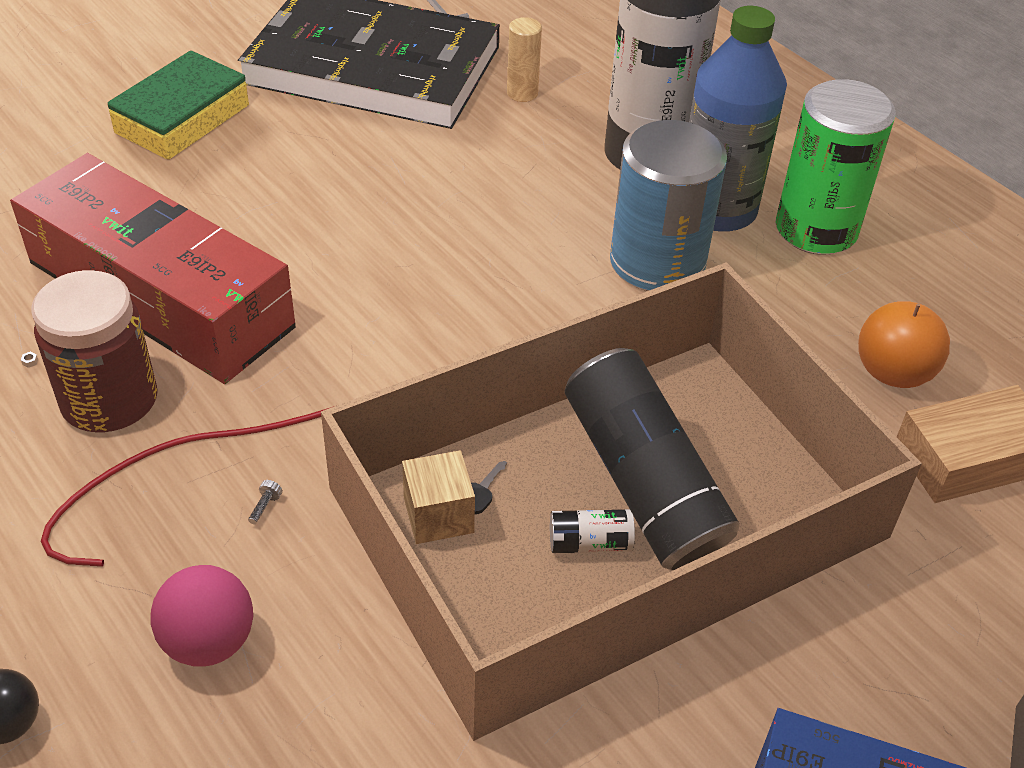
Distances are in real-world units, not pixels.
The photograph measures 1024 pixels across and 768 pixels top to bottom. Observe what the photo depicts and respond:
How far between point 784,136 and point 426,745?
64.0 cm

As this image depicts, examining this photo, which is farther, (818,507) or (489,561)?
(489,561)

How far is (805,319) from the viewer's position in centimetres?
94.5

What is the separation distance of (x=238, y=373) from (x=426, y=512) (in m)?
0.203

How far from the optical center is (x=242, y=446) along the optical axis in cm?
84.3

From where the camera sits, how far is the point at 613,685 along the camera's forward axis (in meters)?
0.732

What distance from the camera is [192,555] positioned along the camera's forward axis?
2.569ft

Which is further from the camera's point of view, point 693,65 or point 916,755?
point 693,65

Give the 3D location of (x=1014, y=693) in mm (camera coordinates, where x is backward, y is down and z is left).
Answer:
(-737, 180, -292)

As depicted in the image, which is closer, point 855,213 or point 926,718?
point 926,718

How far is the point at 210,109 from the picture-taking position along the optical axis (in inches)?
41.77

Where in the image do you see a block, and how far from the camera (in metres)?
(438, 497), 0.765 metres

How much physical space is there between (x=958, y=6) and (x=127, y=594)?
2.259 metres

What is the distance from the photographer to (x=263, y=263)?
874 millimetres

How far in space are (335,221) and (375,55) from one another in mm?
199

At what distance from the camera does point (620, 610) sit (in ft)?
2.253

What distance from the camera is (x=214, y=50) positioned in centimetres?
115.9

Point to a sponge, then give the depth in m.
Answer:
[178,104], 1.048 m

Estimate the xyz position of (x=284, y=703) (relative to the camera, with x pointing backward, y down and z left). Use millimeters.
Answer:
(-717, 180, 128)
